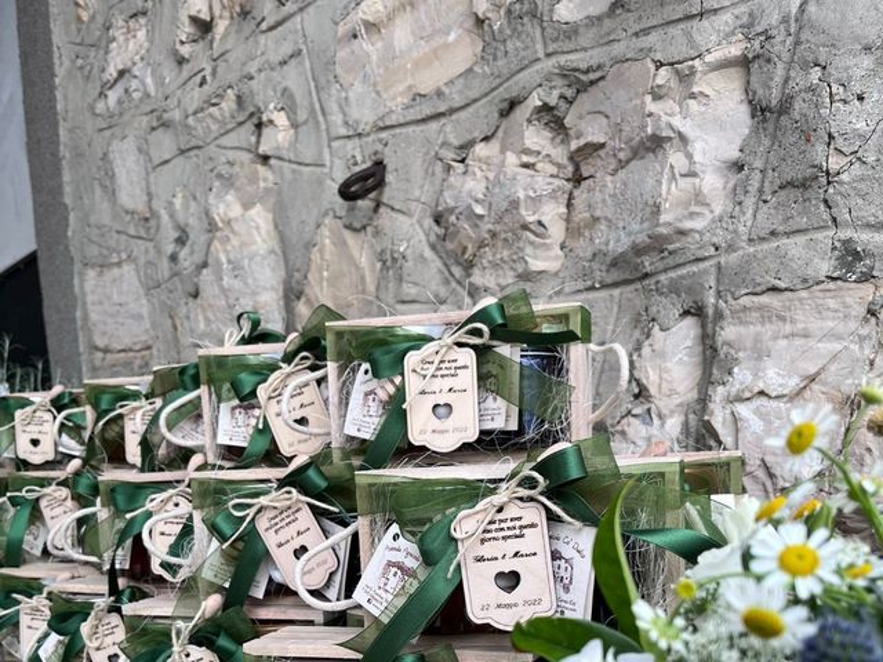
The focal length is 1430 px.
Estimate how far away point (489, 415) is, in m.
0.79
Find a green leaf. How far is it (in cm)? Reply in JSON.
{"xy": [616, 567], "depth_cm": 61.9}
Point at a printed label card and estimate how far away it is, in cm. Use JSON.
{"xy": [508, 566], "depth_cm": 71.9}
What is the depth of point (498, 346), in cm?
78.6
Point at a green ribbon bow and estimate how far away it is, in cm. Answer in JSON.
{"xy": [500, 328], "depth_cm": 77.9}
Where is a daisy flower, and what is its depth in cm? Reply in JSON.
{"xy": [766, 613], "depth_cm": 50.8}
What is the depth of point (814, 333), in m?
0.85
